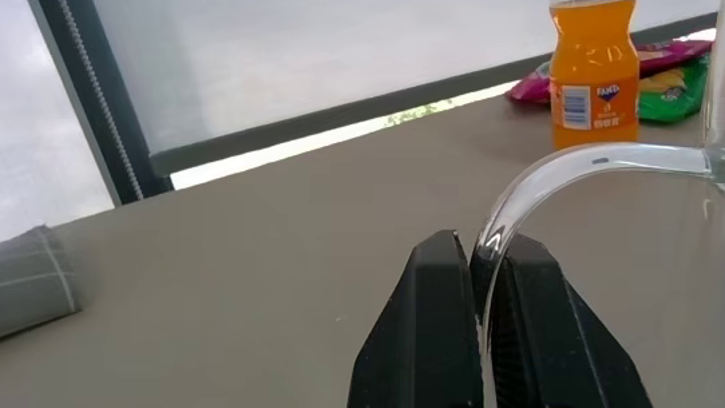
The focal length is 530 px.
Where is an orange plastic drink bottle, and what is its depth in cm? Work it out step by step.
Position in the image: (595, 60)
Edge pixels: (559, 39), (629, 39)
Span in pixels = 629 - 559 = 70 px
Actual span ~ 4.5 cm
Distance = focal length * actual span / span in pixels = 530 * 4.5 / 70 = 34.1 cm
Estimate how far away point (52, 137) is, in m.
0.575
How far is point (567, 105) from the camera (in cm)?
36.9
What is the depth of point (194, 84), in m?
0.605
